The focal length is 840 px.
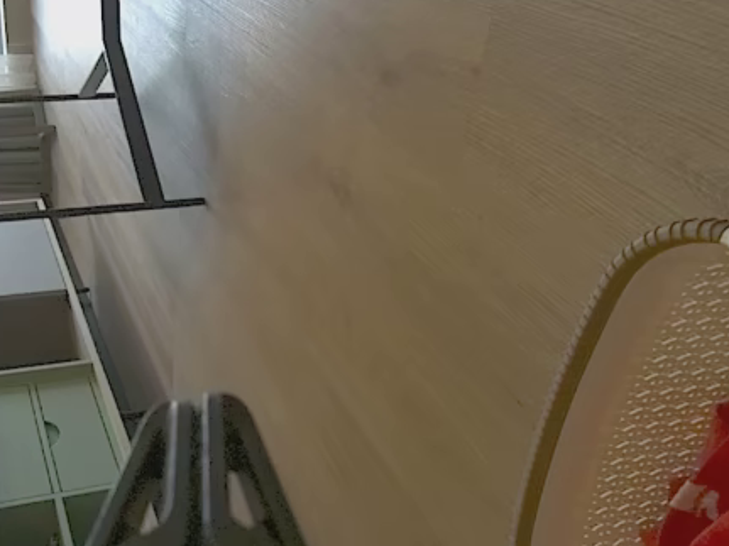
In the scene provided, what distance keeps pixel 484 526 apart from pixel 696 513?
35.1 cm

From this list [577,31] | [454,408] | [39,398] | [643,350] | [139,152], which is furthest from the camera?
[39,398]

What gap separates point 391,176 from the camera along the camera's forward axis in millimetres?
946

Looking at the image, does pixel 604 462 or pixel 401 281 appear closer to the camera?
pixel 604 462

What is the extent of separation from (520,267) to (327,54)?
0.430 metres

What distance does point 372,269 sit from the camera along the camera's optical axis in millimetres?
1011

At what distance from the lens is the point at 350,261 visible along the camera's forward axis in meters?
1.059

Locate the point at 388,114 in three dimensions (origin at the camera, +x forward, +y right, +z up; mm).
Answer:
(940, 23, 173)

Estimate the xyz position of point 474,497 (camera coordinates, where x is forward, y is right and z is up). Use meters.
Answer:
(0.868, 0.106, -0.224)

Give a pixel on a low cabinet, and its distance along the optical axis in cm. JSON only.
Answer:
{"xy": [26, 442], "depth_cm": 170.4}

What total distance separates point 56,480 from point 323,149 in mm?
982

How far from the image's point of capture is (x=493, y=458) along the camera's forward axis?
2.739ft

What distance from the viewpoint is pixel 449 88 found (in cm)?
83.5

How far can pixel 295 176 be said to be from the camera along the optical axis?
1.177 metres

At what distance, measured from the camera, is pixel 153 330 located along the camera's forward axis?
6.631ft

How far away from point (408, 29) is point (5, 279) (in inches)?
66.19

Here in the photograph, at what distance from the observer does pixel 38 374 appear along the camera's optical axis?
6.233ft

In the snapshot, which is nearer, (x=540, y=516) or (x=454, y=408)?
(x=540, y=516)
